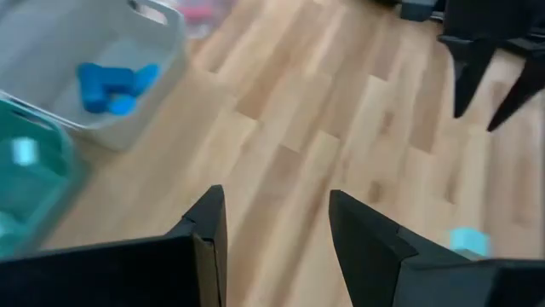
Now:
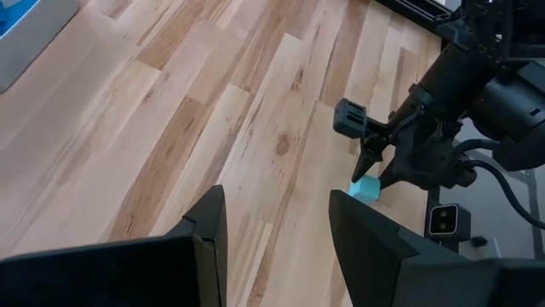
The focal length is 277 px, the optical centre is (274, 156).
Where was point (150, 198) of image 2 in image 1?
[252, 247]
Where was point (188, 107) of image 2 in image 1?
[282, 155]
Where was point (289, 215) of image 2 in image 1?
hidden
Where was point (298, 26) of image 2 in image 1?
[382, 67]
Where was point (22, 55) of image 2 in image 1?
[146, 114]
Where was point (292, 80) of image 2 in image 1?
[380, 124]
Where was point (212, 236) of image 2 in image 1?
on the gripper
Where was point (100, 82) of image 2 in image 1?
[204, 134]
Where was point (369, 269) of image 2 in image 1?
on the gripper
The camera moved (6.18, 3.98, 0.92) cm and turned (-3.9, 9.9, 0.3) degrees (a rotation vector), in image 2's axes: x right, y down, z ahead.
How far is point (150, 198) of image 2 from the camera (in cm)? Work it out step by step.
Match in image 1: (252, 247)
Lens distortion: small
Corrected for the turn = (252, 247) rotated by (3.9, -9.9, -0.3) degrees = (204, 229)
Parallax in x = 204 − 150 = 54 px
Pixels from centre = 204 − 274 = -70 px
Depth = (focal length × move right − pixels from centre × move ahead) / parallax = (277 × 6.18 − (-70) × 0.92) / 54 = (1711.86 − (-64.4)) / 54 = 1776.26 / 54 = 32.9 cm
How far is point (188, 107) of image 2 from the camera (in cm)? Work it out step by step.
Match in image 1: (282, 155)
Lens distortion: small
Corrected for the turn = (282, 155) rotated by (3.9, -9.9, -0.3) degrees = (234, 136)
Parallax in x = 234 − 188 = 46 px
Pixels from centre = 234 − 274 = -40 px
Depth = (focal length × move right − pixels from centre × move ahead) / parallax = (277 × 6.18 − (-40) × 0.92) / 46 = (1711.86 − (-36.8)) / 46 = 1748.66 / 46 = 38.0 cm
